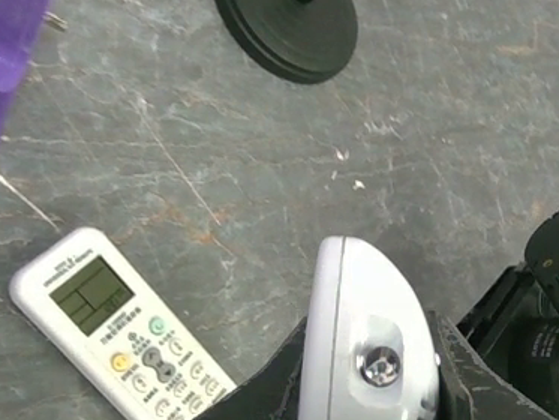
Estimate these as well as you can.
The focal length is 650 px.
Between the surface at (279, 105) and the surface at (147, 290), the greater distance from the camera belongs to the surface at (279, 105).
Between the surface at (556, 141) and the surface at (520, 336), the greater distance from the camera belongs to the surface at (556, 141).
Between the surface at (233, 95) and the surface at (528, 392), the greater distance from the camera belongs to the surface at (233, 95).
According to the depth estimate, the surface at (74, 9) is 37.6 cm from the camera.
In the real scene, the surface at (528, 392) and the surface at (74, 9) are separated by 31.9 cm, point to point.
